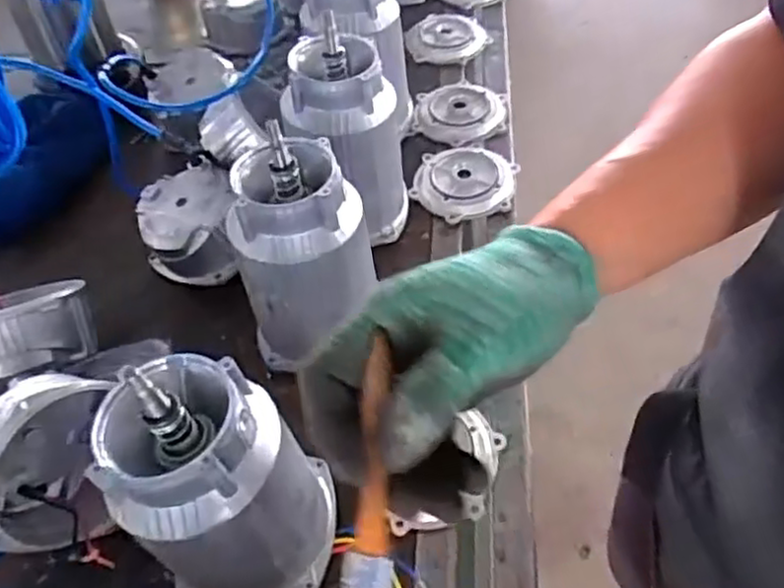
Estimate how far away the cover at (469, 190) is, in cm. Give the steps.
Endpoints: (411, 186), (516, 186)
Real span ~ 13.0 cm
Span in pixels = 516 - 411 = 105 px
Focal length ~ 690 px
Depth = focal length * real span / span in pixels = 690 * 13.0 / 105 = 85.4 cm
